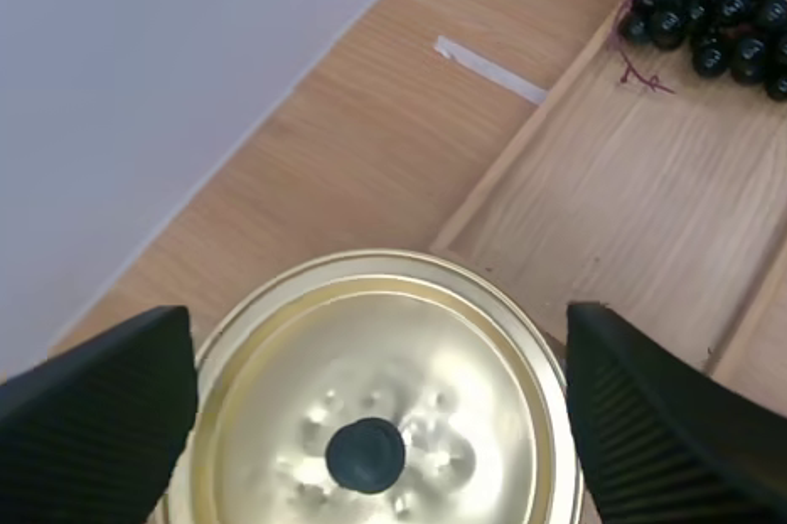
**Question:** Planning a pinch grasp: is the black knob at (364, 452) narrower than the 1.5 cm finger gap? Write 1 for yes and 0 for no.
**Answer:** 0

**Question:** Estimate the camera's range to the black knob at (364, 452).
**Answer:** Approx. 21.6 cm

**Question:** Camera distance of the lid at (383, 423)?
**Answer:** Approx. 22.2 cm

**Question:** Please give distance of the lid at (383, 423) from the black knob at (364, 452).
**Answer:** Approx. 1.1 cm

